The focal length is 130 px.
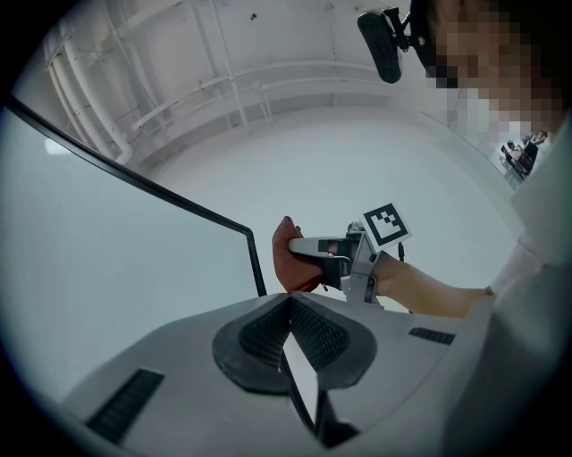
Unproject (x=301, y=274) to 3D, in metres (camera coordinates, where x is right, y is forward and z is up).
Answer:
(0.025, 0.229, -0.082)

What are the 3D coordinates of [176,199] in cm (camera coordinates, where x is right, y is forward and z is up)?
(-16.9, 17.0, 4.3)

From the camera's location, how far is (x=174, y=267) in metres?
0.127

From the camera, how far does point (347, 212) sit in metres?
0.529

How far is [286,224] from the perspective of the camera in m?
0.269

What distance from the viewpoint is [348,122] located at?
1094 mm

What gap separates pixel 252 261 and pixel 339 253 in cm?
15.1

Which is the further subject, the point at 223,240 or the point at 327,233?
the point at 327,233

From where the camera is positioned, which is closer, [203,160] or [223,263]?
[223,263]

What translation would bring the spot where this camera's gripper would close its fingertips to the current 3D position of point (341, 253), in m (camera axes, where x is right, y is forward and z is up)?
(0.078, 0.094, 0.013)

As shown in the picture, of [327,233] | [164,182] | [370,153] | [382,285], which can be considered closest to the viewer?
[382,285]

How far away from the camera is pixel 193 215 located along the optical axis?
18.8 cm

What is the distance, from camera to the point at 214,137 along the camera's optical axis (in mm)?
1374

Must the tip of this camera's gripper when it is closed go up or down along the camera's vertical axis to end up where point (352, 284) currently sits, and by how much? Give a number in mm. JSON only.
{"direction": "down", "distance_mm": 34}

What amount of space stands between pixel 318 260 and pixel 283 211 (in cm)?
37.3

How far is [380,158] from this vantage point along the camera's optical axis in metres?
0.710

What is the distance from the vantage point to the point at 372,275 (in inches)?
7.13

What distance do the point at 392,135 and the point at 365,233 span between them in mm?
1394

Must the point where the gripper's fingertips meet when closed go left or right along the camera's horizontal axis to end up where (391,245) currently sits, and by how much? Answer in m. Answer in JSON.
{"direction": "right", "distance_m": 0.135}

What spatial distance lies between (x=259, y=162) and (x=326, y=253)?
0.831 m

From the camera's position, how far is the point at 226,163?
0.924 metres

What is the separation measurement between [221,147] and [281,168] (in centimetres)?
82.2

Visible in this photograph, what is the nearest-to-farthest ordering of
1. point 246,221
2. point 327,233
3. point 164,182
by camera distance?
point 327,233, point 246,221, point 164,182

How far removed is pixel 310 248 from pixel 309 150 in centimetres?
84.1

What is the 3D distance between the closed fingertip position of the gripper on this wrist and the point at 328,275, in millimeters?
145

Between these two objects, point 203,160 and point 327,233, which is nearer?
point 327,233

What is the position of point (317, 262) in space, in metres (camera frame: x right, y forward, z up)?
(0.054, 0.235, -0.064)
